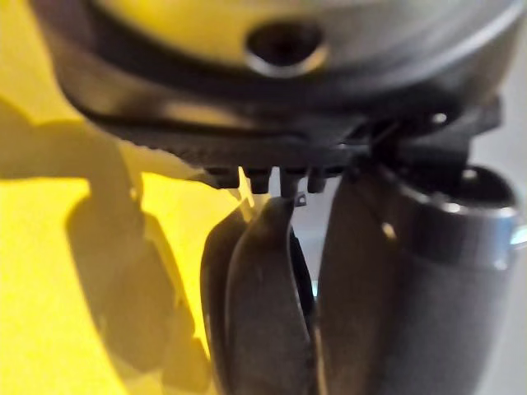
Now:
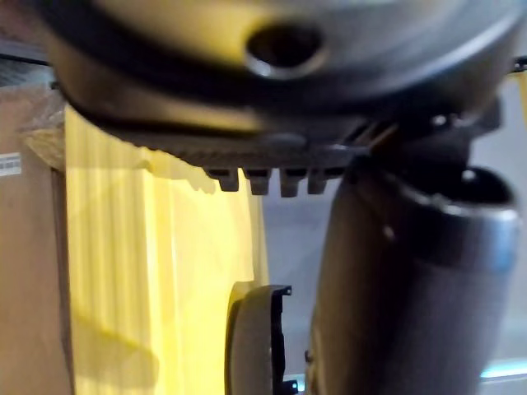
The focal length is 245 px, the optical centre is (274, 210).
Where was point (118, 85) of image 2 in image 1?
on the gripper
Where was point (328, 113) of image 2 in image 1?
on the gripper
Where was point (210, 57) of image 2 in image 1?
moved
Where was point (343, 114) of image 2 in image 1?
on the gripper
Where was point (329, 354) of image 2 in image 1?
on the gripper
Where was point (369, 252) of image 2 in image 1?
on the gripper
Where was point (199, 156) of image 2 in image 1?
on the gripper
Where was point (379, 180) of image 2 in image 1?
on the gripper
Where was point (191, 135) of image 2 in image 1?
on the gripper
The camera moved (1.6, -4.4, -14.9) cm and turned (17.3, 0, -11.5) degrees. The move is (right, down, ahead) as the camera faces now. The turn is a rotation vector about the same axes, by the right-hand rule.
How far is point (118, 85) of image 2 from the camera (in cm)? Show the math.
In image 1: it moves with the camera, so can't triangulate
Depth by eye: about 4.6 cm
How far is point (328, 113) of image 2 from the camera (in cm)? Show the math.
In image 1: it moves with the camera, so can't triangulate
Depth by eye: about 4.9 cm
